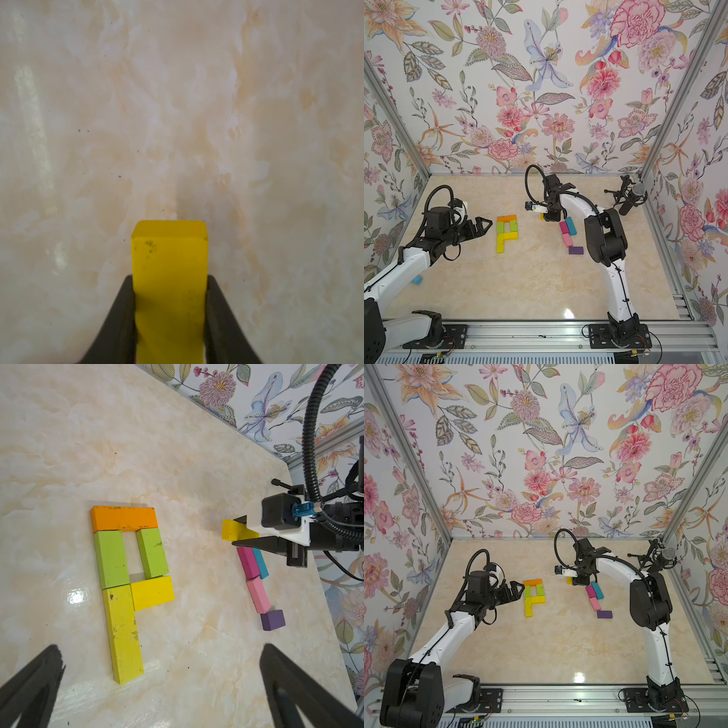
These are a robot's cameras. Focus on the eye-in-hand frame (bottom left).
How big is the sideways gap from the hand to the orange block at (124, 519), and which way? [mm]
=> left by 46
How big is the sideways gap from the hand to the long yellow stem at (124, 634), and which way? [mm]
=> left by 39
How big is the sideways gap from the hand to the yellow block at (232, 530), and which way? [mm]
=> right by 104
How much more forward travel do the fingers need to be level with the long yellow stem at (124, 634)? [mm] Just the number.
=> 87
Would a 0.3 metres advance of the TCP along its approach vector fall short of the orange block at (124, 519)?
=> no
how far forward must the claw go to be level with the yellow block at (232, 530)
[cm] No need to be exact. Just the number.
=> 21
